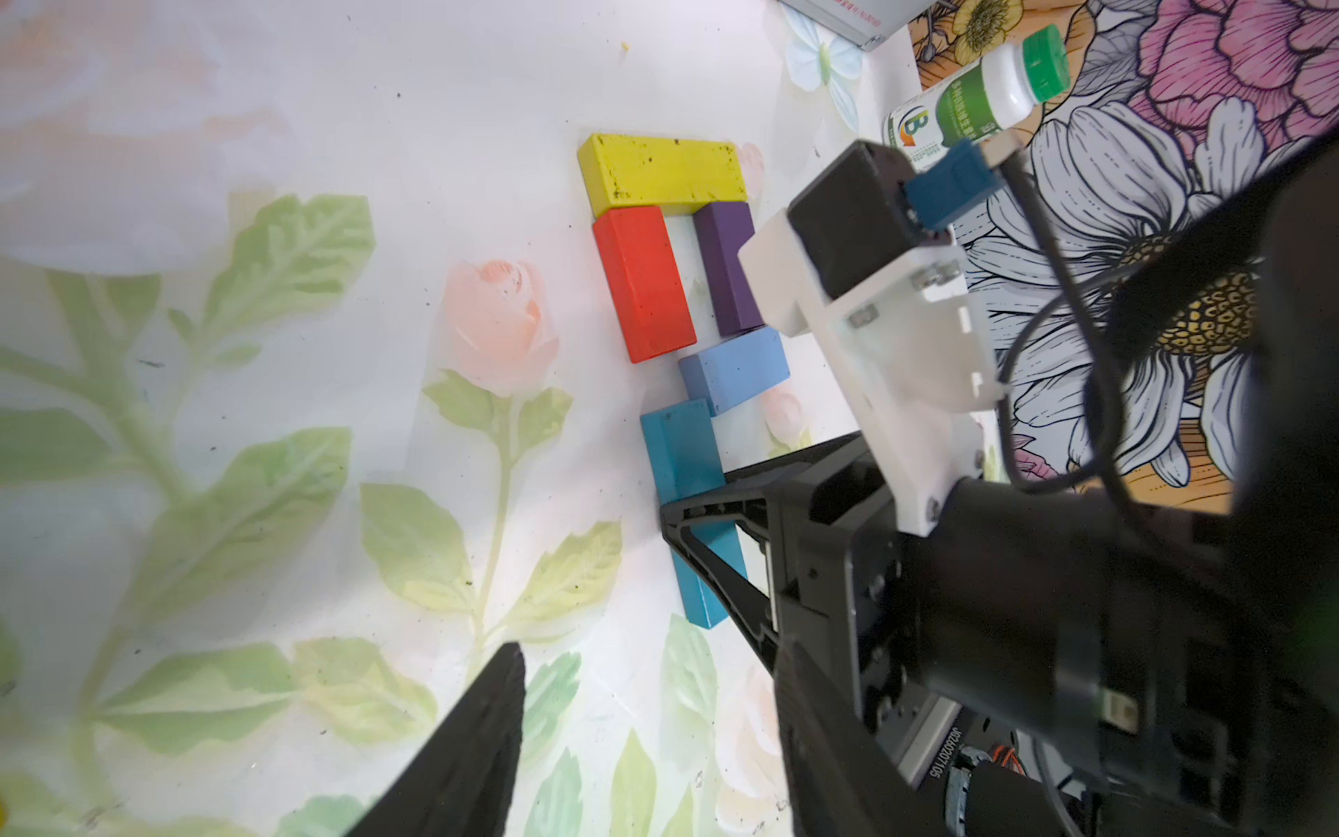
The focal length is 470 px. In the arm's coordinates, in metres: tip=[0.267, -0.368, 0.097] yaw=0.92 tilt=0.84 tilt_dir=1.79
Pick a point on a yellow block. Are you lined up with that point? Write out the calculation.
Yellow block: pixel (676, 176)
Going straight down, the gripper lands at: (508, 586)
Gap right in the picture ≈ 0.067 m
Gap up in the picture ≈ 0.166 m
Picture right, in the arm's axes = (cos(yaw), sin(yaw)) = (cos(0.92), sin(0.92)) = (0.606, 0.796)
Picture up, in the arm's axes = (-sin(yaw), cos(yaw)) = (-0.796, 0.606)
Move = gap right · picture right + gap up · picture up = 0.067 · (0.606, 0.796) + 0.166 · (-0.796, 0.606) = (-0.092, 0.154) m
New position = tip + move = (0.267, -0.368) + (-0.092, 0.154) = (0.175, -0.214) m
Distance to move = √((-0.092)² + 0.154²) = 0.179 m
Lined up (within 0.02 m)? 0.179 ≥ 0.02, so no
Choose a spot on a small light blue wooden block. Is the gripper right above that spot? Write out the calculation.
Small light blue wooden block: pixel (741, 367)
Going straight down, the gripper lands at: (508, 586)
Gap right in the picture ≈ 0.107 m
Gap up in the picture ≈ 0.085 m
Picture right, in the arm's axes = (cos(yaw), sin(yaw)) = (cos(0.92), sin(0.92)) = (0.606, 0.796)
Picture up, in the arm's axes = (-sin(yaw), cos(yaw)) = (-0.796, 0.606)
Move = gap right · picture right + gap up · picture up = 0.107 · (0.606, 0.796) + 0.085 · (-0.796, 0.606) = (-0.003, 0.137) m
New position = tip + move = (0.267, -0.368) + (-0.003, 0.137) = (0.264, -0.231) m
Distance to move = √((-0.003)² + 0.137²) = 0.137 m
Lined up (within 0.02 m)? 0.137 ≥ 0.02, so no
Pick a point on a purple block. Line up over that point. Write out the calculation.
Purple block: pixel (722, 222)
Going straight down, the gripper lands at: (508, 586)
Gap right in the picture ≈ 0.097 m
Gap up in the picture ≈ 0.153 m
Picture right, in the arm's axes = (cos(yaw), sin(yaw)) = (cos(0.92), sin(0.92)) = (0.606, 0.796)
Picture up, in the arm's axes = (-sin(yaw), cos(yaw)) = (-0.796, 0.606)
Move = gap right · picture right + gap up · picture up = 0.097 · (0.606, 0.796) + 0.153 · (-0.796, 0.606) = (-0.063, 0.170) m
New position = tip + move = (0.267, -0.368) + (-0.063, 0.170) = (0.204, -0.198) m
Distance to move = √((-0.063)² + 0.170²) = 0.181 m
Lined up to begin with (within 0.02 m)? 0.181 ≥ 0.02, so no
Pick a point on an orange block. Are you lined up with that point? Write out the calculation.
Orange block: pixel (639, 266)
Going straight down, the gripper lands at: (508, 586)
Gap right in the picture ≈ 0.046 m
Gap up in the picture ≈ 0.119 m
Picture right, in the arm's axes = (cos(yaw), sin(yaw)) = (cos(0.92), sin(0.92)) = (0.606, 0.796)
Picture up, in the arm's axes = (-sin(yaw), cos(yaw)) = (-0.796, 0.606)
Move = gap right · picture right + gap up · picture up = 0.046 · (0.606, 0.796) + 0.119 · (-0.796, 0.606) = (-0.067, 0.109) m
New position = tip + move = (0.267, -0.368) + (-0.067, 0.109) = (0.200, -0.259) m
Distance to move = √((-0.067)² + 0.109²) = 0.128 m
Lined up (within 0.02 m)? 0.128 ≥ 0.02, so no
